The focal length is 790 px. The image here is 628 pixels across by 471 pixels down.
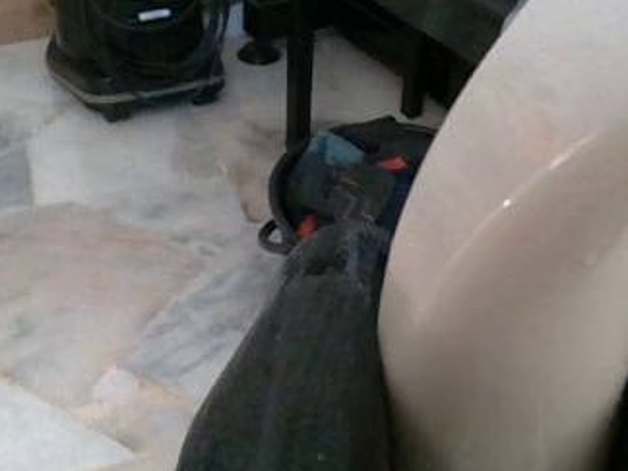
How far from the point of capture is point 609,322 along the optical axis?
5.6 centimetres

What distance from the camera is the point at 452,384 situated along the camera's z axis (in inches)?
2.37

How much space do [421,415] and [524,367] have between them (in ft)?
0.035

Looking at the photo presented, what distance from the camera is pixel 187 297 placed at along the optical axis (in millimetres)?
1063

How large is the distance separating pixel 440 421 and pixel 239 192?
1.184 meters

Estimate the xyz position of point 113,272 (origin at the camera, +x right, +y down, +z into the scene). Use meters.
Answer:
(-0.276, 0.050, 1.099)

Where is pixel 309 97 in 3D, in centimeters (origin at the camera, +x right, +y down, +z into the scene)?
(-0.6, -22.1, 126.1)

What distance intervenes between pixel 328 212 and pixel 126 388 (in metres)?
0.343

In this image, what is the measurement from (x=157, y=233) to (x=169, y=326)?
0.615ft

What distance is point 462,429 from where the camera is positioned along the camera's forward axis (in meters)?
0.062

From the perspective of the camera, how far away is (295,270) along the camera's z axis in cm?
7.7

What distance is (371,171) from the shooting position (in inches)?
33.42

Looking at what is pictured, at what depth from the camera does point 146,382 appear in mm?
956

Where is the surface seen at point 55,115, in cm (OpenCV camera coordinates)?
(-44.8, -21.0, 138.7)

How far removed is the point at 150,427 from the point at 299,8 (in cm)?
63.3

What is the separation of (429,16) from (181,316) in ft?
1.614

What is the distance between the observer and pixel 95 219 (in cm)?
118.0

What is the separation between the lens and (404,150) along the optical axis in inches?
34.44
